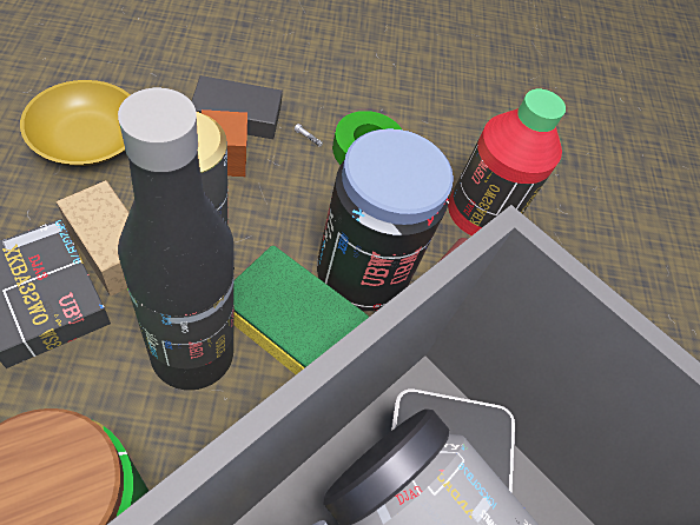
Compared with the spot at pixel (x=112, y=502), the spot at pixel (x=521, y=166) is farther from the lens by 195 mm.
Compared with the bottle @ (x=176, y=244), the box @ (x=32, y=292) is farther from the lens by 124 mm.
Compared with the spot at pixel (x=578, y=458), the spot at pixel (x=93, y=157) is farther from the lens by 118 mm.
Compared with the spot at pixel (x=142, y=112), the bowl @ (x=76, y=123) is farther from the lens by 282 mm.
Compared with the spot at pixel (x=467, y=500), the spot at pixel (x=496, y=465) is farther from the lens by 89 mm.
